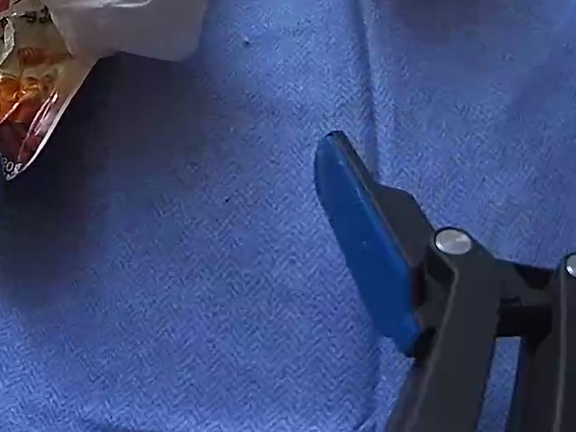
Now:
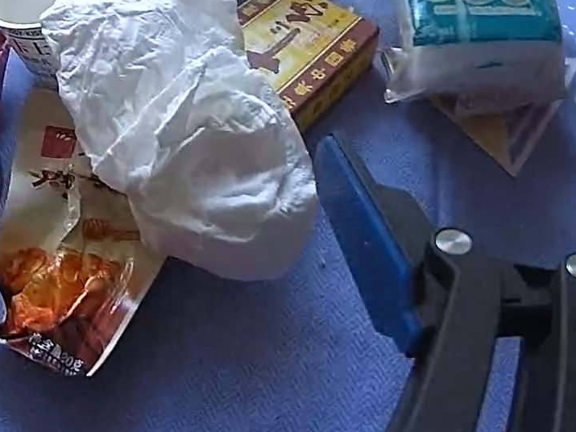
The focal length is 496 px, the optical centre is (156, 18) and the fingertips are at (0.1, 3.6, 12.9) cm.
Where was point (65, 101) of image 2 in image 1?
out of view
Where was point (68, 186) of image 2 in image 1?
[4, 28]
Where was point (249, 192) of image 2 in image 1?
out of view
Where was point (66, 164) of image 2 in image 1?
[3, 15]
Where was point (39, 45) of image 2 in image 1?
out of view
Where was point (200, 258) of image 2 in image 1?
[108, 35]
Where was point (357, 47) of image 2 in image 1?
out of view
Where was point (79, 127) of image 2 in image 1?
out of view
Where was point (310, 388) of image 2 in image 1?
[254, 163]
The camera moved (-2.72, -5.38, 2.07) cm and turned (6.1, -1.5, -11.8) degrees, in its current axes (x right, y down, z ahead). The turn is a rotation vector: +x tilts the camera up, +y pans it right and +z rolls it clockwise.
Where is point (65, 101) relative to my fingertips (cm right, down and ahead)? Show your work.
Same point in image 1: out of view, so can't triangulate
Depth ≈ 17.4 cm
Right of the camera = (x - centre x) × depth / focal length = (65 - 156) × 17.4 / 496 = -3.2 cm
Down from the camera = (y - centre y) × depth / focal length = (101 - 18) × 17.4 / 496 = 2.9 cm
From the fingertips = (right, down, depth) - fingertips = (-3.2, 2.9, 17.4) - (0.1, 3.6, 12.9) = (-3.3, -0.7, 4.5) cm
Would closing now pinch that exact spot? no
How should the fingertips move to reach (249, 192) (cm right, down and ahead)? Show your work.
Same point in image 1: out of view, so can't triangulate
Depth ≈ 13.4 cm
Right of the camera ≈ 2.7 cm
Down from the camera ≈ 5.0 cm
From the fingertips = (right, down, depth) - fingertips = (2.7, 5.0, 13.4) - (0.1, 3.6, 12.9) = (2.6, 1.4, 0.5) cm
Would closing now pinch that exact spot? maybe
